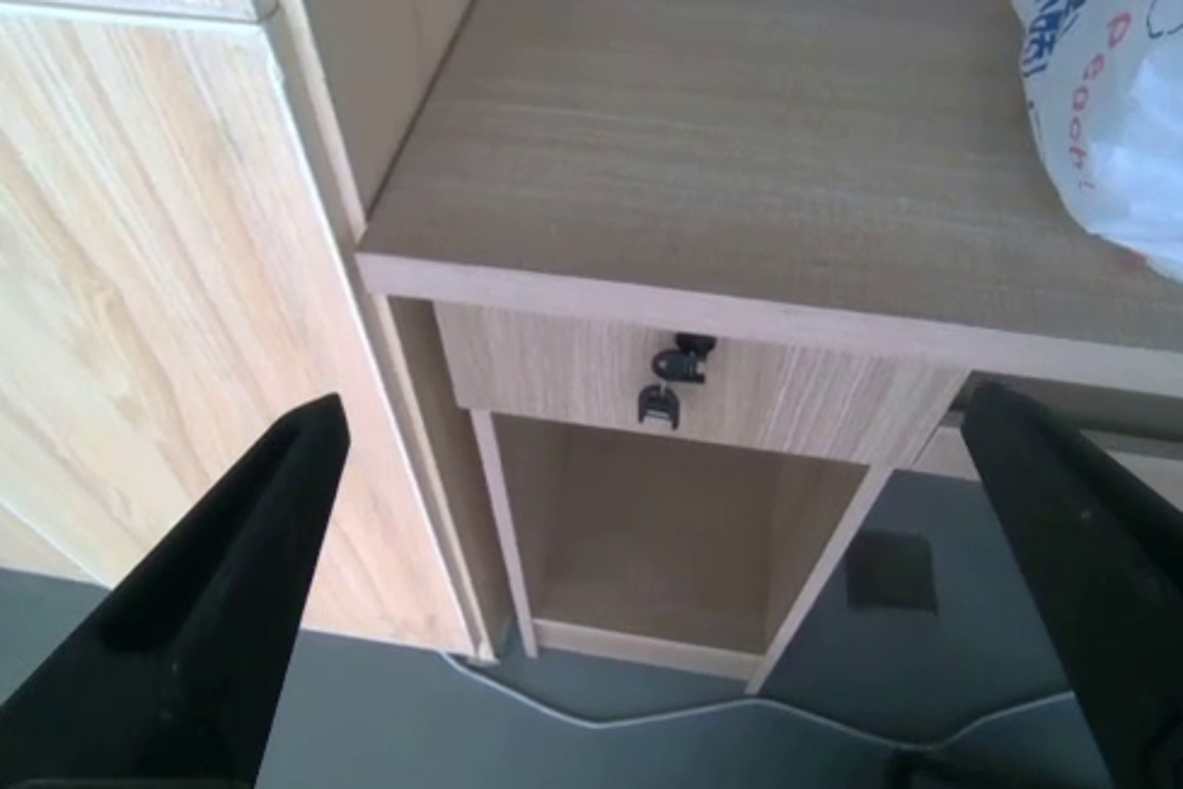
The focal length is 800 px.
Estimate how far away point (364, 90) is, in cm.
35.9
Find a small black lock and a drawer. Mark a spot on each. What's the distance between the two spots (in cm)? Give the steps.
Small black lock: pixel (656, 400), depth: about 41.4 cm
Drawer: pixel (789, 400), depth: about 42.4 cm
Difference across the image: about 7.2 cm
Depth difference = 42.4 - 41.4 = 1.0 cm
Total distance = sqrt(difference across the image^2 + depth difference^2) = sqrt(7.2^2 + 1.0^2) = 7.3 cm
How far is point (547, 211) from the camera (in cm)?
38.3
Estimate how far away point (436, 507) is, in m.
0.605
